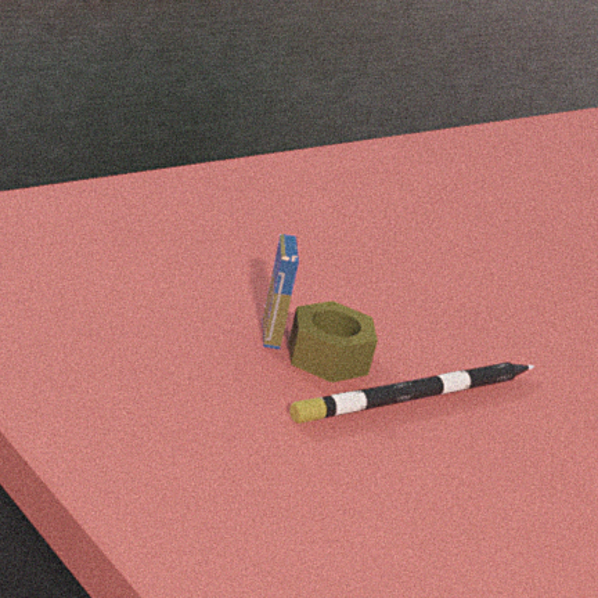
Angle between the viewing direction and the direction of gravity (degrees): 62 deg
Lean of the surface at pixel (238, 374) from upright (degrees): 90 deg
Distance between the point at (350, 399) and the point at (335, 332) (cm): 5.9 cm
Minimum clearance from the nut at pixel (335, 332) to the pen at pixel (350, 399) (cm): 1.7 cm
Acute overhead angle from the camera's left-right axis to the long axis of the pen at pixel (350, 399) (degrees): 32 deg
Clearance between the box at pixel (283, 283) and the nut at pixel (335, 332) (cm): 0.5 cm
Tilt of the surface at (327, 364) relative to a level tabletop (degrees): 90 deg
